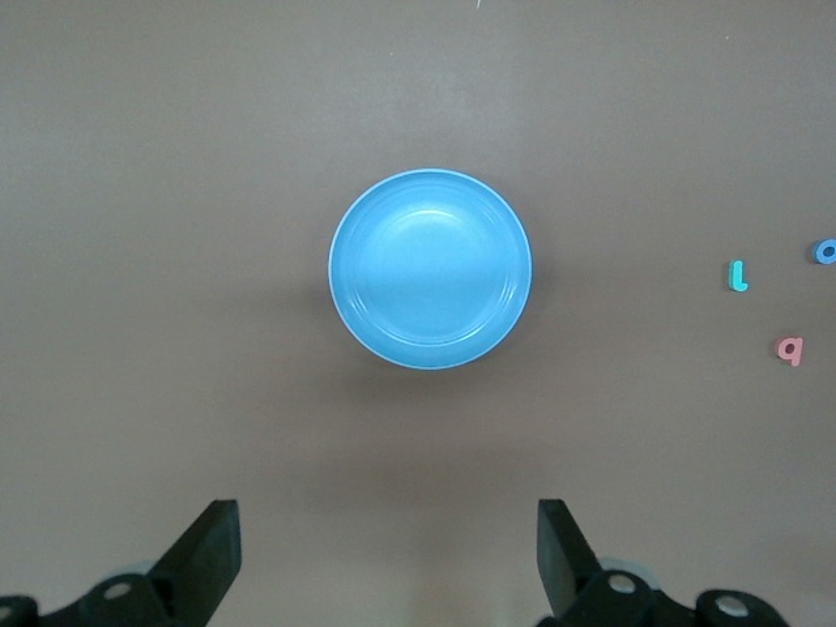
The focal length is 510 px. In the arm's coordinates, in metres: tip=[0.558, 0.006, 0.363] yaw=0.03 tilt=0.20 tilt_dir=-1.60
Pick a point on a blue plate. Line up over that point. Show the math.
Blue plate: pixel (431, 257)
Going straight down, the gripper lands at: (414, 279)
Offset right in the picture ≈ 0.018 m
Offset up in the picture ≈ 0.021 m
Picture right, in the arm's axes = (cos(yaw), sin(yaw)) = (cos(0.03), sin(0.03)) = (1.000, 0.030)
Picture up, in the arm's axes = (-sin(yaw), cos(yaw)) = (-0.030, 1.000)
Move = offset right * picture right + offset up * picture up = 0.018 * (1.000, 0.030) + 0.021 * (-0.030, 1.000) = (0.017, 0.022) m
Goal = tip + move = (0.558, 0.006) + (0.017, 0.022) = (0.575, 0.028) m
Length of the move = sqrt(0.017^2 + 0.022^2) = 0.028 m
Lined up before moving (within 0.02 m)? 0.028 >= 0.02, so no
